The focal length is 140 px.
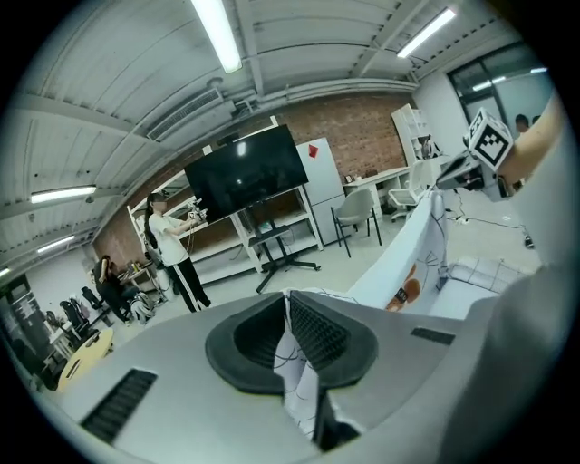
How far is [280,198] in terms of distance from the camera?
235.6 cm

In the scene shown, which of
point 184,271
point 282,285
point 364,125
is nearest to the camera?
point 184,271

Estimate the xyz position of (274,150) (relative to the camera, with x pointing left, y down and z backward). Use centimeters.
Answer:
(14.6, -83.1, -135.9)

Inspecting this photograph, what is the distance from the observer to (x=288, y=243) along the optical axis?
7.422 ft

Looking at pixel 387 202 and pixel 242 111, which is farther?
pixel 387 202

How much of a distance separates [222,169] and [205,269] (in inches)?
84.95

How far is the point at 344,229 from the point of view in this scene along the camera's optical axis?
1.96 meters

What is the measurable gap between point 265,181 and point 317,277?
1.20 metres

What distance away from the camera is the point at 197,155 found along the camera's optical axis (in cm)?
207.7

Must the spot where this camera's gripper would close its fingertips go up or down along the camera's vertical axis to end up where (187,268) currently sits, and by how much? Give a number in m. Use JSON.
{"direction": "down", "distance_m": 0.385}

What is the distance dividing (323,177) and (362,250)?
1081mm

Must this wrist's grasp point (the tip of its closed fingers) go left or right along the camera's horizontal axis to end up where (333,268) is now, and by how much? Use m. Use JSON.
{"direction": "right", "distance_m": 0.522}

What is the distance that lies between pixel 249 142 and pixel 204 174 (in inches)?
23.28

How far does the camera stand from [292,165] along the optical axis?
1.43 m

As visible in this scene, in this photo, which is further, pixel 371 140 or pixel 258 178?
pixel 371 140

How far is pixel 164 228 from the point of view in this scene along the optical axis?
1.08 metres

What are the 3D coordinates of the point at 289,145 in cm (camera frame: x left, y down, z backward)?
(-2.1, -90.5, -136.9)

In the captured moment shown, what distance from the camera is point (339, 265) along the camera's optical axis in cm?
148.1

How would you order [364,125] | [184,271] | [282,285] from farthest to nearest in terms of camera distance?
[364,125], [282,285], [184,271]

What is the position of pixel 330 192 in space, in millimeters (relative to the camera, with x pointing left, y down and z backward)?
(-589, -486, -1809)

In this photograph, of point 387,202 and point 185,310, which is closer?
point 185,310

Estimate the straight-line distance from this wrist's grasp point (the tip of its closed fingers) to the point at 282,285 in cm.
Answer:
156.1

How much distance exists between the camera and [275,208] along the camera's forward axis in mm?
2402

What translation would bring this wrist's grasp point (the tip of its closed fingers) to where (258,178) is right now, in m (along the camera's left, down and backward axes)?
(0.320, -0.590, -1.301)

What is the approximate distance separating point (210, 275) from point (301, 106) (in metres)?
3.45

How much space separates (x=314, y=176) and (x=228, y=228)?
5.745 feet

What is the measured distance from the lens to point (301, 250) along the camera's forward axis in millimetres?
2208
